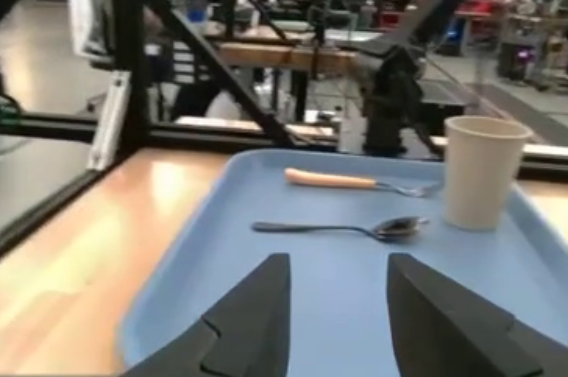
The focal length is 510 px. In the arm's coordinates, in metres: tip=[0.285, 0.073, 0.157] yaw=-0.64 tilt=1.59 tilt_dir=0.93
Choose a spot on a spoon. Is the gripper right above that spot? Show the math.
Spoon: pixel (397, 229)
Where the gripper would land: below the image
Offset right in the image ≈ 0.102 m
Offset up in the image ≈ 0.364 m
Image right, in the arm's axes = (cos(yaw), sin(yaw)) = (cos(-0.64), sin(-0.64)) = (0.802, -0.597)
Image up, in the arm's axes = (-sin(yaw), cos(yaw)) = (0.597, 0.802)
Move = offset right × image right + offset up × image up = 0.102 × (0.802, -0.597) + 0.364 × (0.597, 0.802) = (0.299, 0.231) m
Goal = tip + move = (0.285, 0.073) + (0.299, 0.231) = (0.584, 0.304) m
Distance to move = √(0.299² + 0.231²) = 0.378 m
Lined up (within 0.02 m)? 0.378 ≥ 0.02, so no
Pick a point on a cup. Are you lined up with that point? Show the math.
Cup: pixel (484, 172)
Where the gripper would land: below the image
Offset right in the image ≈ 0.180 m
Offset up in the image ≈ 0.367 m
Image right, in the arm's axes = (cos(yaw), sin(yaw)) = (cos(-0.64), sin(-0.64)) = (0.802, -0.597)
Image up, in the arm's axes = (-sin(yaw), cos(yaw)) = (0.597, 0.802)
Move = offset right × image right + offset up × image up = 0.180 × (0.802, -0.597) + 0.367 × (0.597, 0.802) = (0.363, 0.187) m
Goal = tip + move = (0.285, 0.073) + (0.363, 0.187) = (0.648, 0.260) m
Distance to move = √(0.363² + 0.187²) = 0.408 m
Lined up (within 0.02 m)? 0.408 ≥ 0.02, so no
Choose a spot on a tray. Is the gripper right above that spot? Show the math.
Tray: pixel (356, 298)
Where the gripper would land: below the image
Offset right in the image ≈ 0.048 m
Offset up in the image ≈ 0.252 m
Image right, in the arm's axes = (cos(yaw), sin(yaw)) = (cos(-0.64), sin(-0.64)) = (0.802, -0.597)
Image up, in the arm's axes = (-sin(yaw), cos(yaw)) = (0.597, 0.802)
Move = offset right × image right + offset up × image up = 0.048 × (0.802, -0.597) + 0.252 × (0.597, 0.802) = (0.189, 0.173) m
Goal = tip + move = (0.285, 0.073) + (0.189, 0.173) = (0.474, 0.246) m
Distance to move = √(0.189² + 0.173²) = 0.256 m
Lined up (within 0.02 m)? 0.256 ≥ 0.02, so no
